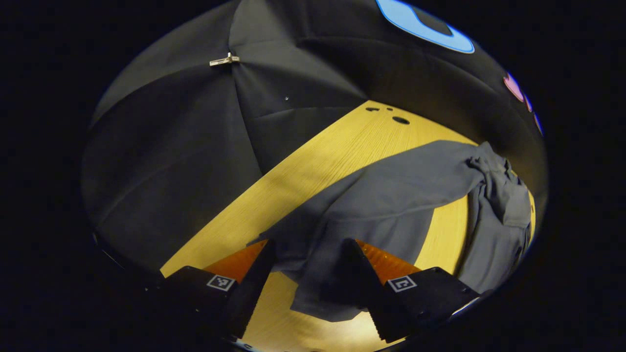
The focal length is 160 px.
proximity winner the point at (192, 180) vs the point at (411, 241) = the point at (411, 241)
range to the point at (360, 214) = 161 millimetres
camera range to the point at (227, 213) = 170 millimetres
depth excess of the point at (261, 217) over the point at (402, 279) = 107 millimetres
